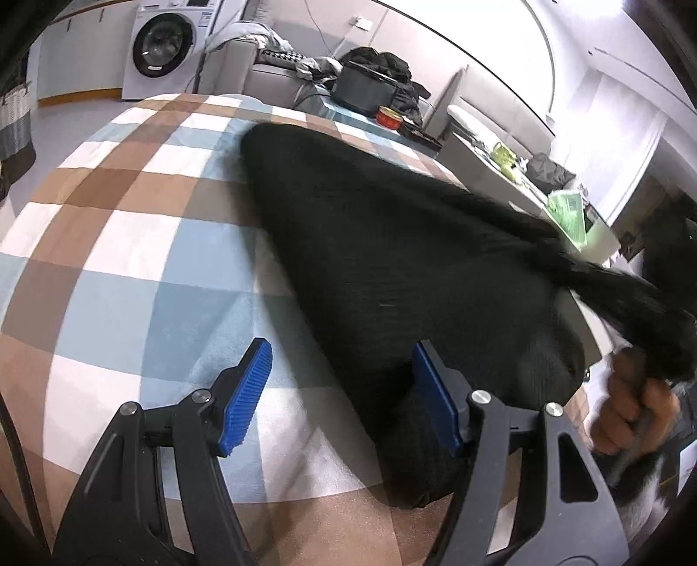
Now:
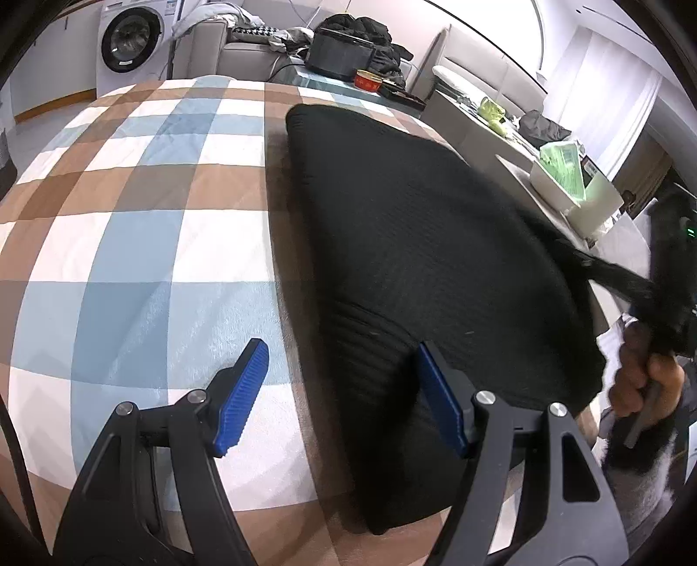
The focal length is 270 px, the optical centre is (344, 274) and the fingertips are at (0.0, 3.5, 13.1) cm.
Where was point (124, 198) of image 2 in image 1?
[192, 206]
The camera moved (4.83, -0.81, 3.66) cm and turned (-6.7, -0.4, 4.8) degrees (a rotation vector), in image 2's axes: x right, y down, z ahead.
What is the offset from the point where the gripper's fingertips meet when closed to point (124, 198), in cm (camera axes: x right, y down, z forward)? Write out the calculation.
Same point in image 1: (192, 206)
Lens distortion: too large to triangulate
Depth ≈ 16.8 cm
Right of the camera ≈ -19.1 cm
Down from the camera ≈ -6.6 cm
From the fingertips = (right, down, depth) − fingertips = (-19.1, -6.6, 16.8) − (0.0, 3.5, 13.1) = (-19.1, -10.1, 3.7) cm
Between the fingers? no
